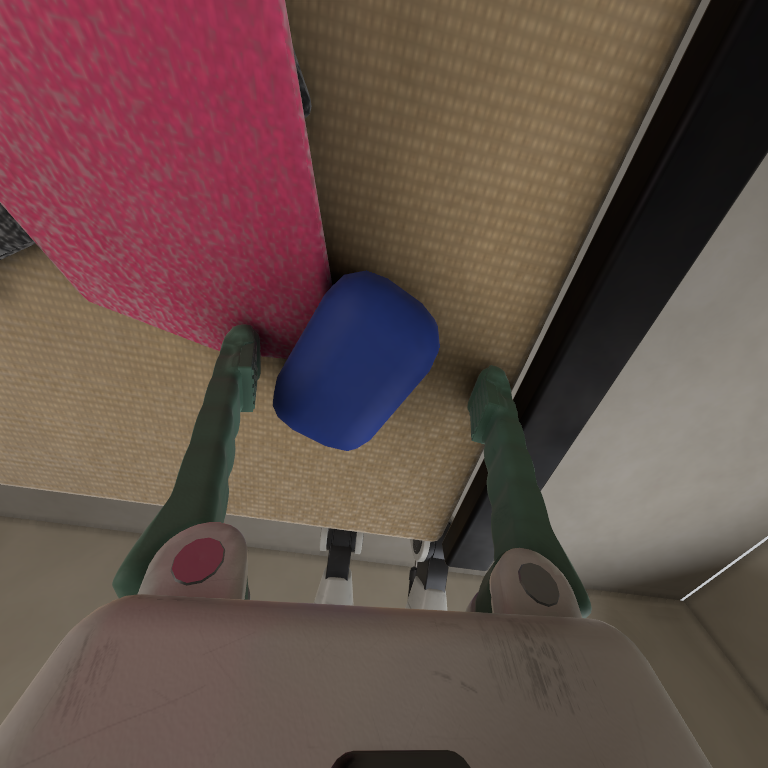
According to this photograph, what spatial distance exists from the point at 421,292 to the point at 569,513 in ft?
5.265

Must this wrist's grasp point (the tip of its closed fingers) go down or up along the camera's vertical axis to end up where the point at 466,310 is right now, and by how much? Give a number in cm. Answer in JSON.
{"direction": "up", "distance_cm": 3.2}

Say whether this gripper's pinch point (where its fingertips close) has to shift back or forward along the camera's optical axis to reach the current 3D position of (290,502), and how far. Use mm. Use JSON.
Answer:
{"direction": "forward", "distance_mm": 66}

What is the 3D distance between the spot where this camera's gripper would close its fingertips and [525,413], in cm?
9.6

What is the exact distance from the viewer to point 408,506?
24.4 cm

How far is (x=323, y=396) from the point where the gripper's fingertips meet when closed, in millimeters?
50

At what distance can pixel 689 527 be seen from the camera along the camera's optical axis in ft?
4.627

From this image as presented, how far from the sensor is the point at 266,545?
150.8 cm

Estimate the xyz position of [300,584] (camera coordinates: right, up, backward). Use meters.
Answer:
(-0.398, -0.956, -1.415)

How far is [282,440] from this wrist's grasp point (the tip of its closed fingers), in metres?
0.088

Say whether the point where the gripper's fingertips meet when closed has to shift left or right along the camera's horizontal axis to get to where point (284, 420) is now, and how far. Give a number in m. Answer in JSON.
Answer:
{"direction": "left", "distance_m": 0.041}

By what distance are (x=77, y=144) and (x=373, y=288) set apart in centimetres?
11.6

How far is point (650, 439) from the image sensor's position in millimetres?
1150

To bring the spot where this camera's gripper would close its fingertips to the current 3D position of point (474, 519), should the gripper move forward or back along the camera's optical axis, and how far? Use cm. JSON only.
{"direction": "forward", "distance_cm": 4.7}

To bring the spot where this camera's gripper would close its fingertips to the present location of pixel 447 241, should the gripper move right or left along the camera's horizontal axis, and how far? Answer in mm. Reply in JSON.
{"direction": "right", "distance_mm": 39}

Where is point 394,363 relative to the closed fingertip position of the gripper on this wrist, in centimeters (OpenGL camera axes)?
(1.2, 0.0, 5.2)

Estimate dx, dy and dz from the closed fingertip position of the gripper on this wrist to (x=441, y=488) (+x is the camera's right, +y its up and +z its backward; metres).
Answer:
(0.052, -0.090, -0.057)

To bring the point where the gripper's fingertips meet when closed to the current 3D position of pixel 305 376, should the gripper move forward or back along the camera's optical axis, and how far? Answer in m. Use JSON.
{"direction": "back", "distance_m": 0.046}

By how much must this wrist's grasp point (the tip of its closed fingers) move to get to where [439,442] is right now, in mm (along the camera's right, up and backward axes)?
(47, -50, -34)

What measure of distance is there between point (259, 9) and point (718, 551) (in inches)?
95.62
